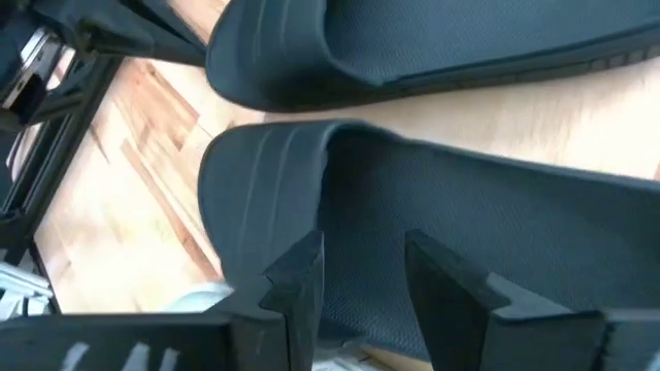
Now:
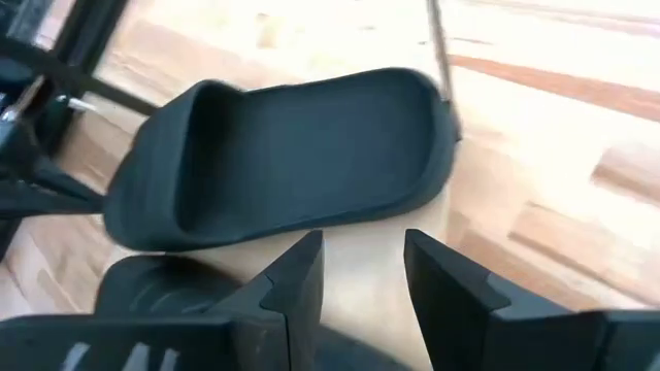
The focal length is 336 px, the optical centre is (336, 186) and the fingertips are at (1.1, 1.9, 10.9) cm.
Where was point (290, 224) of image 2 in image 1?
[459, 64]
